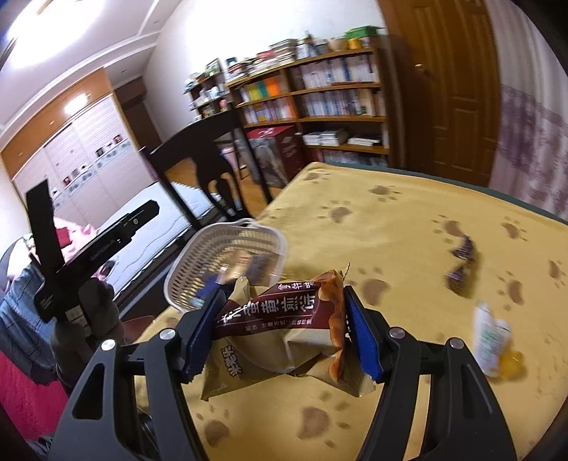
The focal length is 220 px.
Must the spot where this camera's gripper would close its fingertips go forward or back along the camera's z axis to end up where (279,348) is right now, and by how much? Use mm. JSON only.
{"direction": "back", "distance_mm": 40}

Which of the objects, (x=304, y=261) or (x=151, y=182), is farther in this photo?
(x=151, y=182)

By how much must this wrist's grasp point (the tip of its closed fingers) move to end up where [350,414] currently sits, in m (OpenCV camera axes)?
(0.076, 0.167, 0.045)

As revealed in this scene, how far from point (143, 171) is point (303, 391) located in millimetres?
4045

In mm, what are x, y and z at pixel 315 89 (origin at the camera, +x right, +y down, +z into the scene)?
(254, -1123, 1417)

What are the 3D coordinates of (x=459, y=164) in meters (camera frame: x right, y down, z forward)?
(1.344, -0.526, 1.188)

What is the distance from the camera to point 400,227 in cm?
34.1

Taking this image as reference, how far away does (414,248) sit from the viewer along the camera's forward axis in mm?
304

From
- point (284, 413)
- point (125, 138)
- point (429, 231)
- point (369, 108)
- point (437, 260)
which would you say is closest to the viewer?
point (284, 413)

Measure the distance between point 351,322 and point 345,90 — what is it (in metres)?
1.695

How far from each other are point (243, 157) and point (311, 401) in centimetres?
211.1

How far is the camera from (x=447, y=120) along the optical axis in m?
1.063

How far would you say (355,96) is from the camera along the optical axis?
4.274 ft

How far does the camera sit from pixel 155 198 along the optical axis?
185.9cm

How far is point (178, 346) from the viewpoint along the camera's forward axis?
6.8 centimetres

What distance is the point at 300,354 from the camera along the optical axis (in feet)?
0.290

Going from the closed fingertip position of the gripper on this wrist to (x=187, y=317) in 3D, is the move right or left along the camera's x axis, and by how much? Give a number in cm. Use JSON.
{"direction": "left", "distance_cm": 4.3}

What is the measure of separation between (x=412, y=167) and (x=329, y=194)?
1.534 meters

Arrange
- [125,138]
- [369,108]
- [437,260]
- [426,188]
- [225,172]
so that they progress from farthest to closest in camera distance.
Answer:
[125,138]
[369,108]
[225,172]
[426,188]
[437,260]

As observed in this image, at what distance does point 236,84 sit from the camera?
1.836m

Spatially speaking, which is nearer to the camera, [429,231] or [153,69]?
[429,231]

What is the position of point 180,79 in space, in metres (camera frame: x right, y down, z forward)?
(-1.708, -2.576, 2.679)

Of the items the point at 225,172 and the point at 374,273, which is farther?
the point at 225,172

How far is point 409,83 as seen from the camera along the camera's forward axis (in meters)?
1.076

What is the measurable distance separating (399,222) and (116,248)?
40.8cm

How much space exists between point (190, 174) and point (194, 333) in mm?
3729

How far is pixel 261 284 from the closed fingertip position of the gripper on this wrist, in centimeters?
15.0
